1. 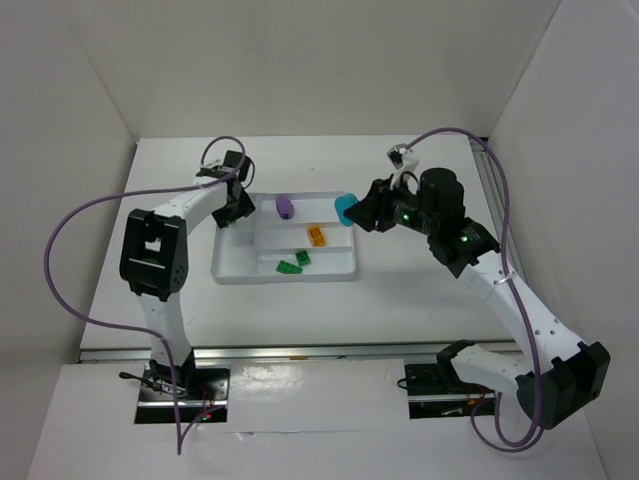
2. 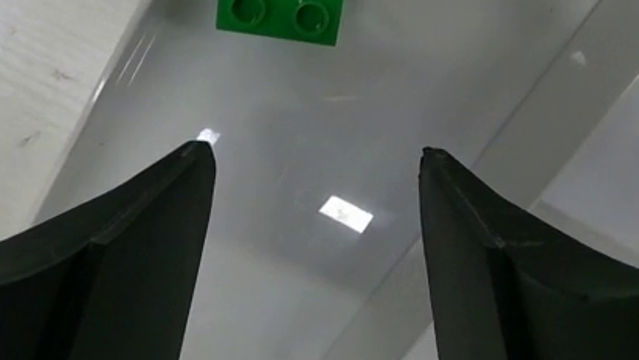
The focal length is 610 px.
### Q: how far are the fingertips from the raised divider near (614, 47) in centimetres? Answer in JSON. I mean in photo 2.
{"estimate_cm": 8.4}

